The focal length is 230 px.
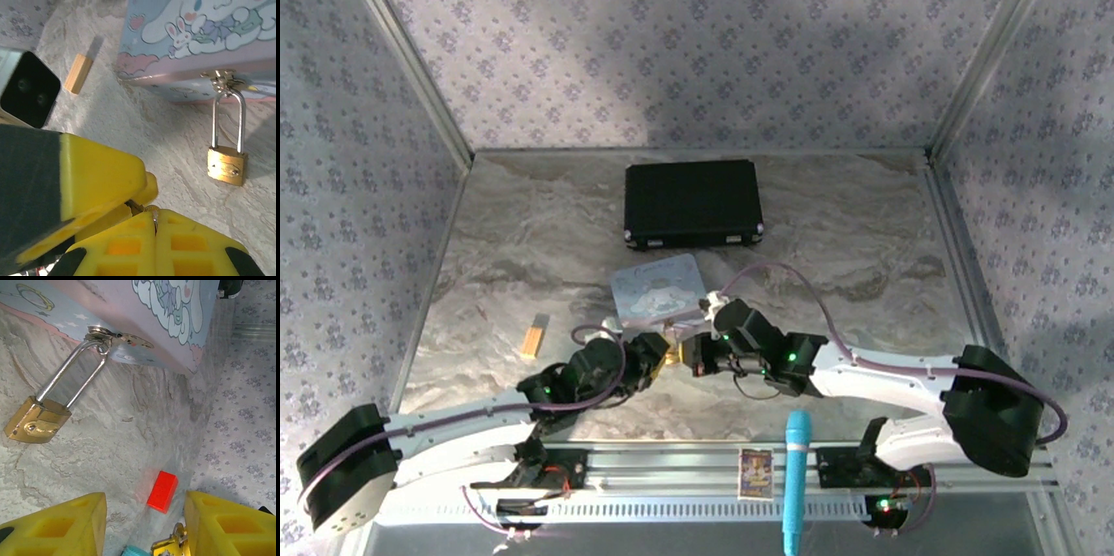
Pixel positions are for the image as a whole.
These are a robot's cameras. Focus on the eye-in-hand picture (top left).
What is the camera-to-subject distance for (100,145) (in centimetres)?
9.7

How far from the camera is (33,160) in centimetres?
9.0

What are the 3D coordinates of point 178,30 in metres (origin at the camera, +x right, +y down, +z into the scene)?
(0.027, -0.073, 0.150)

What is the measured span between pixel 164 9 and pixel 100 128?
0.600 feet

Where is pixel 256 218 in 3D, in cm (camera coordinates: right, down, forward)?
(8.9, 6.1, 16.2)

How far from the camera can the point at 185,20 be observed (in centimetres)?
14.7

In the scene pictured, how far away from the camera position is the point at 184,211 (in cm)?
20.4

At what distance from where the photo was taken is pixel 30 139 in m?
0.094

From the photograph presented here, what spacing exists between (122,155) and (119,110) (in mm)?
197

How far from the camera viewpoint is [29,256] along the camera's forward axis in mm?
90

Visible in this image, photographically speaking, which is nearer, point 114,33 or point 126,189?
point 126,189

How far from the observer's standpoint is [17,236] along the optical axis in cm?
8.1

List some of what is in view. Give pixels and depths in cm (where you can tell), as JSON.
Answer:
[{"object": "key", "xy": [153, 210]}, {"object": "padlock", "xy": [227, 165], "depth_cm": 16.7}, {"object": "tin", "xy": [215, 51], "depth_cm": 12.8}]

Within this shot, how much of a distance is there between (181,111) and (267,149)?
89 mm

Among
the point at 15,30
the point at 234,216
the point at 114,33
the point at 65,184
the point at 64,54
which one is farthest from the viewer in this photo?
the point at 15,30

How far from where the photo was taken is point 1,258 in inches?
3.12

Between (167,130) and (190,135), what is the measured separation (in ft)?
0.095

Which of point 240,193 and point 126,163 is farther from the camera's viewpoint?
point 240,193
